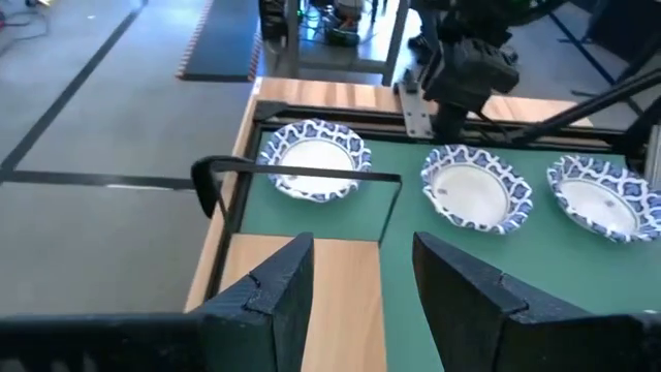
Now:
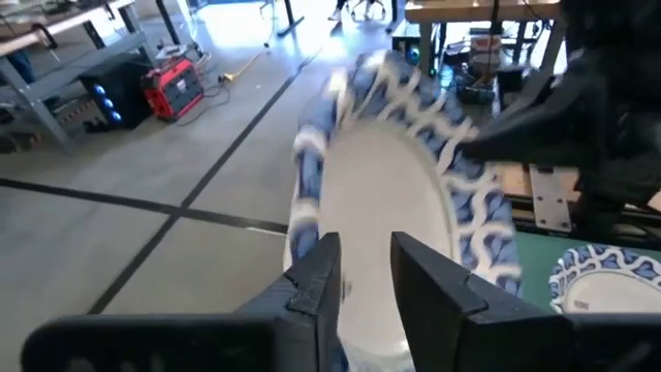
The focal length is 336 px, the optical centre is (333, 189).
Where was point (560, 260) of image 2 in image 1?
[427, 158]
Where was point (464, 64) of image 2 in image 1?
[329, 6]
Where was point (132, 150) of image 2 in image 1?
out of view
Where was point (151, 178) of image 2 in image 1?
out of view
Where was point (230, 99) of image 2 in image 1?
[51, 31]
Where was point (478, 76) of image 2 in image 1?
[344, 19]
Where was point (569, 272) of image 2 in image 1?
[434, 167]
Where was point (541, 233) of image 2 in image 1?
[411, 141]
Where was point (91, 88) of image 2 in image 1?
out of view
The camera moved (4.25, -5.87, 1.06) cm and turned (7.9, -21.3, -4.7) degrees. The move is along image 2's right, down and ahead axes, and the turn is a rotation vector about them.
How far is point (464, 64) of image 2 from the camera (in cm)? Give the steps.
Same point in image 1: (329, 6)
Lens distortion: small
Without the rotation = (329, 6) rotated by (-7.9, 21.3, 4.7) degrees = (469, 57)
Shift in y = 57 - 64 = -7 px, too small to triangulate
Depth by eye ≈ 265.9 cm
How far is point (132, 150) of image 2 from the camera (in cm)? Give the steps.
Same point in image 1: out of view, so can't triangulate
Depth by eye ≈ 264.2 cm
